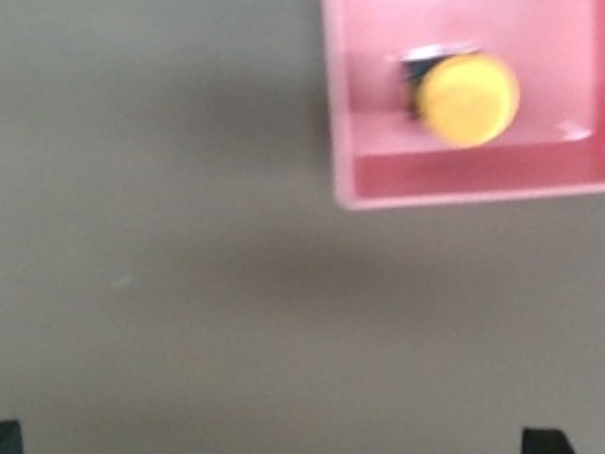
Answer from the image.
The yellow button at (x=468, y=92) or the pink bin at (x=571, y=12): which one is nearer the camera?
yellow button
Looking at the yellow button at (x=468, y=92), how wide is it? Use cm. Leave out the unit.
4.0
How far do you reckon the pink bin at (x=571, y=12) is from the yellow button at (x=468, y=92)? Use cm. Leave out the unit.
11.0
